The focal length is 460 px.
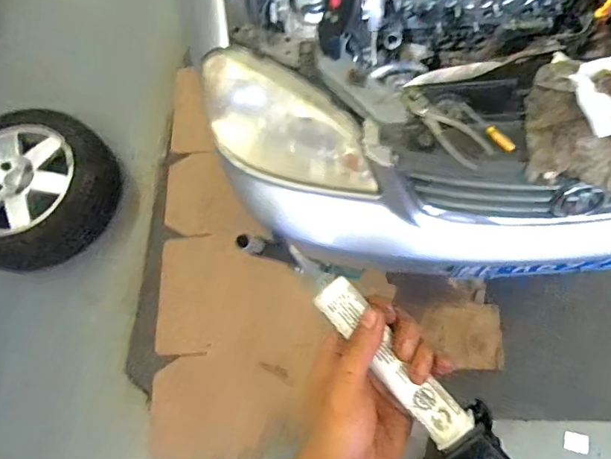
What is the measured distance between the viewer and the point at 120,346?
1.705 metres

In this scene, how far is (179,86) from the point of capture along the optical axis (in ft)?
6.157

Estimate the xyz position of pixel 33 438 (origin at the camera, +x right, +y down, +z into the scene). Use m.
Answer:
(-0.866, 0.669, 1.625)

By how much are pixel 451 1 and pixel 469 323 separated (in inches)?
38.95

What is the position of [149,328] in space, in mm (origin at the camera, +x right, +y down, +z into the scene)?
(-541, 345, 1713)

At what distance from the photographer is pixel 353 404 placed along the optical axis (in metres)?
0.314

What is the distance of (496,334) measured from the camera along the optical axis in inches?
57.34

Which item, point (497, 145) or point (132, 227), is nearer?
point (497, 145)

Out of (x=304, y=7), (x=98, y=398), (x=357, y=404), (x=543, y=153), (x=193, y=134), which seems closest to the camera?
(x=357, y=404)

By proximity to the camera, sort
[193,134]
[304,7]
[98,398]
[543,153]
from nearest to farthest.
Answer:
[543,153]
[304,7]
[98,398]
[193,134]

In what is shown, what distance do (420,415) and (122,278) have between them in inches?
63.62

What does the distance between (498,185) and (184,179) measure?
4.259 ft

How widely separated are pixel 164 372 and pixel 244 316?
0.317m

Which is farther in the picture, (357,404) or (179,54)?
(179,54)

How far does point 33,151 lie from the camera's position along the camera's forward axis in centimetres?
169.7

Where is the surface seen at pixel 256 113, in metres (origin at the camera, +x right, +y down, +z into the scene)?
(-0.097, -0.239, 0.951)

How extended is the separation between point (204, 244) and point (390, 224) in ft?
2.209

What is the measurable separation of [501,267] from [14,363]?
1611 millimetres

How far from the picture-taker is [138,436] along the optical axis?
1627 millimetres

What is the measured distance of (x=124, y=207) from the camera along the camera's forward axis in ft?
5.906

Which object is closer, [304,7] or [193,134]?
[304,7]

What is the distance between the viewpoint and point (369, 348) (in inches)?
12.65

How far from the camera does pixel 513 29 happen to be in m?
1.076
